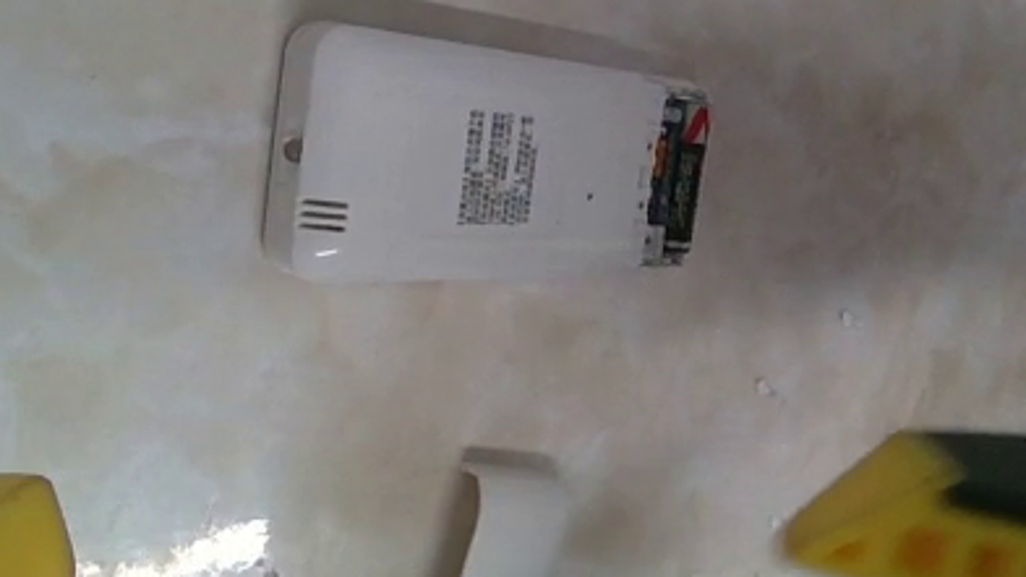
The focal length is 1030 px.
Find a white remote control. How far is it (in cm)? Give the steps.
Location: (445, 191)
Edge pixels: (476, 277), (501, 48)
Size in pixels = sqrt((501 - 476)^2 + (277 - 48)^2) = 230 px
Real size: about 5.2 cm
Distance from the camera = focal length * real size / size in pixels = 1030 * 5.2 / 230 = 23.3 cm
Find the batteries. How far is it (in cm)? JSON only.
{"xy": [680, 176], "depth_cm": 28.1}
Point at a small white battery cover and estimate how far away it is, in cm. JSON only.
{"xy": [486, 560], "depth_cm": 26.6}
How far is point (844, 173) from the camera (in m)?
0.363
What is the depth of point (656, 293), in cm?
30.2
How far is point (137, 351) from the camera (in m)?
0.199
